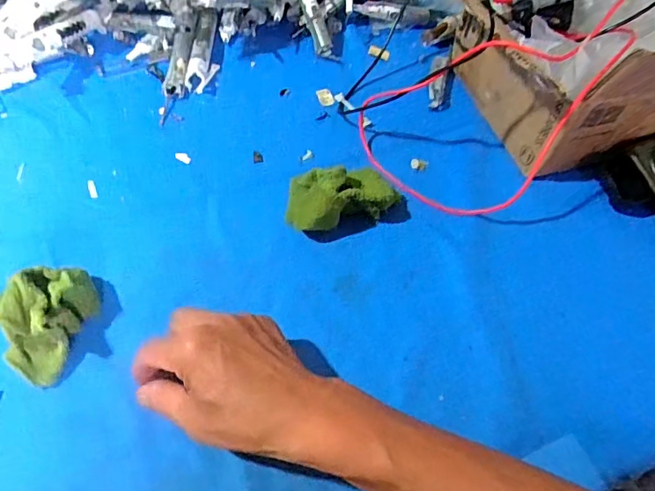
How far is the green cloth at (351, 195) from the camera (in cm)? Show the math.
Opposite edges: (286, 210), (402, 198)
Actual span ≈ 10.8 cm
Span in the image = √((402 − 286)² + (210 − 198)²) = 117 px
Focal length ≈ 500 px
Depth = focal length × actual span ÷ span in the image = 500 × 10.8 ÷ 117 = 46.2 cm
